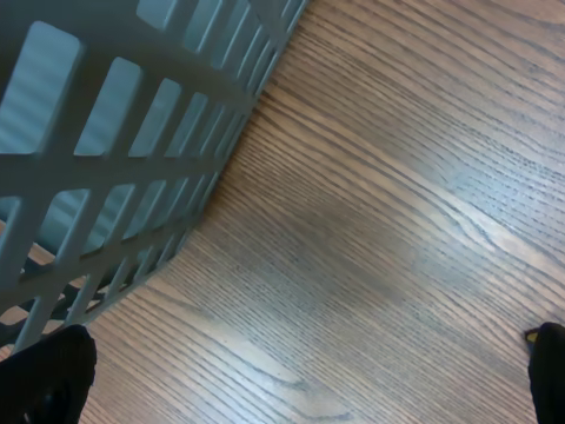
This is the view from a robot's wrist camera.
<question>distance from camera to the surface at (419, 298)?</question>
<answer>0.24 metres</answer>
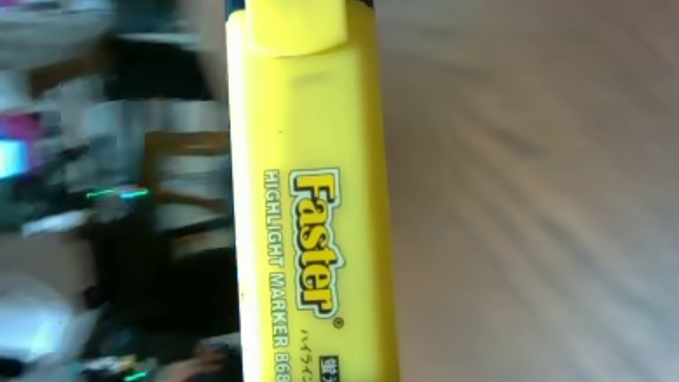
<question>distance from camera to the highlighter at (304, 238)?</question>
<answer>0.08 metres</answer>
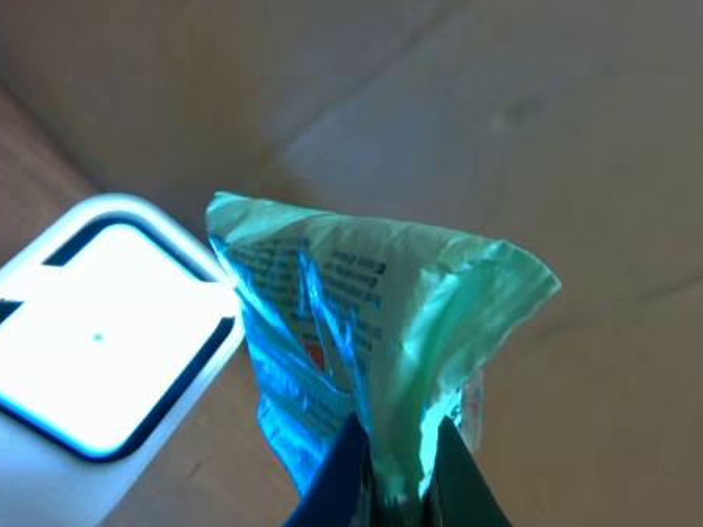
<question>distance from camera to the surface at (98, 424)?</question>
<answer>0.20 metres</answer>
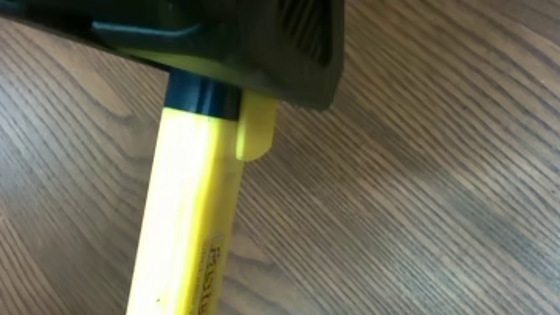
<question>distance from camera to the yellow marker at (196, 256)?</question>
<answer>0.10 metres</answer>
